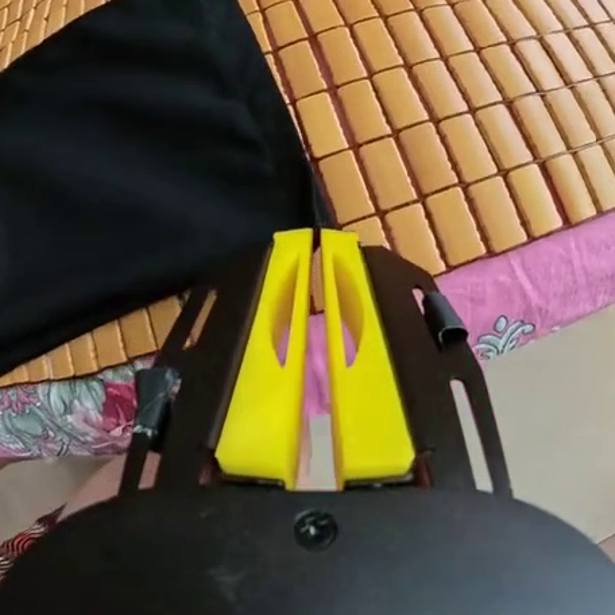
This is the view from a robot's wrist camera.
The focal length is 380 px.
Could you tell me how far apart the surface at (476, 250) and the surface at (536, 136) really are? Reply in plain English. The real-world distance between the surface at (476, 250) and the surface at (536, 136) is approximately 3.1 in.
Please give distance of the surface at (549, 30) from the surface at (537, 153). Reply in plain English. The 3D distance between the surface at (549, 30) and the surface at (537, 153) comes to 3.8 in.
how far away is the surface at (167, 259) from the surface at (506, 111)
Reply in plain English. The direct distance between the surface at (506, 111) and the surface at (167, 259) works out to 8.4 in.
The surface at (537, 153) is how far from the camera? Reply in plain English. The range from the camera to the surface at (537, 153) is 7.0 in.
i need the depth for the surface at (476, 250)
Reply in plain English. The surface at (476, 250) appears at a camera distance of 7.2 in.
